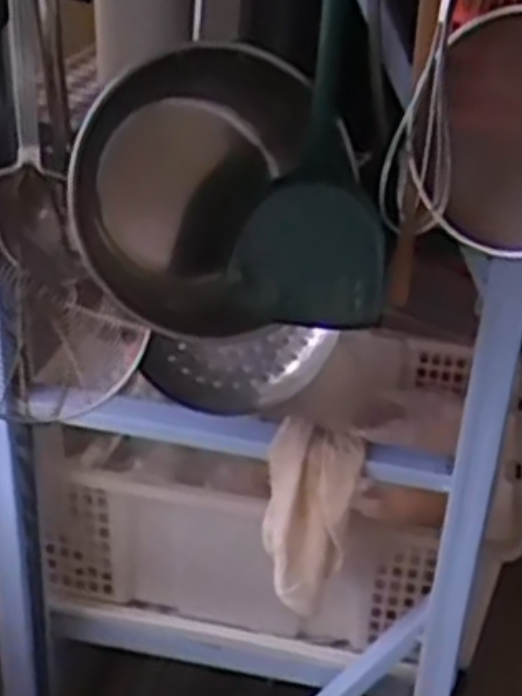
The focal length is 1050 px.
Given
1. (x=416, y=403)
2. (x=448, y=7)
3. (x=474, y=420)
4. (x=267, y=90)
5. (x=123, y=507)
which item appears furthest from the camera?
(x=416, y=403)

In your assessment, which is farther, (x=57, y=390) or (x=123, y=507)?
(x=123, y=507)

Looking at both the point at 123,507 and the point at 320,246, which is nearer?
the point at 320,246

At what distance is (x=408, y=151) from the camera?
619mm

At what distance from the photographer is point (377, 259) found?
605 mm

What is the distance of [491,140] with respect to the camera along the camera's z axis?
61.2cm

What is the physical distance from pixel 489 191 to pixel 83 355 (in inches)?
11.88

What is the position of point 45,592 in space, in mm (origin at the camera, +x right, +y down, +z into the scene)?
(-199, 227, 993)

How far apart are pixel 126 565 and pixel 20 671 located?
0.132 metres

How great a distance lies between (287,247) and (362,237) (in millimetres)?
44

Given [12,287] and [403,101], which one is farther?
[12,287]

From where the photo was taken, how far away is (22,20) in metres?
0.651

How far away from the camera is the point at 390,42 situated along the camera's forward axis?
637mm

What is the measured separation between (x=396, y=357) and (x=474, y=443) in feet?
1.396

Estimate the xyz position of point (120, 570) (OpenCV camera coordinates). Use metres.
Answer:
(-0.128, 0.204, 0.974)

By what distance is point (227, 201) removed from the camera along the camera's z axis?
2.502 ft

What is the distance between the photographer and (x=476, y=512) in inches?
30.39

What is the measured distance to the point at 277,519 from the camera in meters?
0.805

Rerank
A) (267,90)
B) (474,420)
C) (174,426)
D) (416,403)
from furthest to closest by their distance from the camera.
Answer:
1. (416,403)
2. (174,426)
3. (474,420)
4. (267,90)

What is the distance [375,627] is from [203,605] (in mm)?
161

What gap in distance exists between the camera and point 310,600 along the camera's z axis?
2.671ft

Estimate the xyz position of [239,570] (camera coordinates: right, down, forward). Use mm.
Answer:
(-19, 201, 949)

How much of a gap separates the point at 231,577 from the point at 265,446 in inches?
7.93
